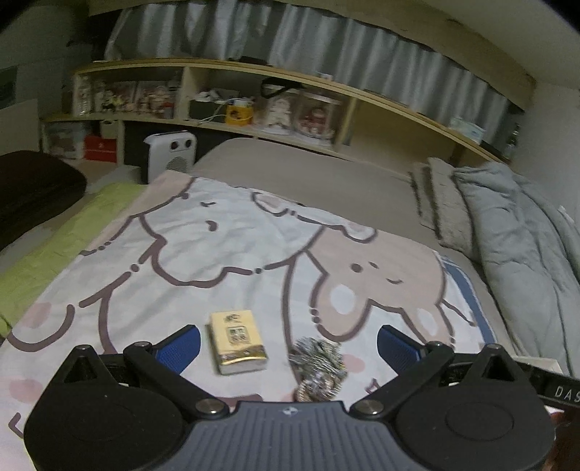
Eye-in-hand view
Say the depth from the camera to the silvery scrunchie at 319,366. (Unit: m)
0.280

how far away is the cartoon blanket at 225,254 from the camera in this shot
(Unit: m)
0.432

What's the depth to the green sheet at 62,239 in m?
0.494

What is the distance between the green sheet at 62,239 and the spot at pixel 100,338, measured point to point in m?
0.458

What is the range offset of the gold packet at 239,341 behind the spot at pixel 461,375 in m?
0.208

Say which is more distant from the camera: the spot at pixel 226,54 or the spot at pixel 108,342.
spot at pixel 226,54

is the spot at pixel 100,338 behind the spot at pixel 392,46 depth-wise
no

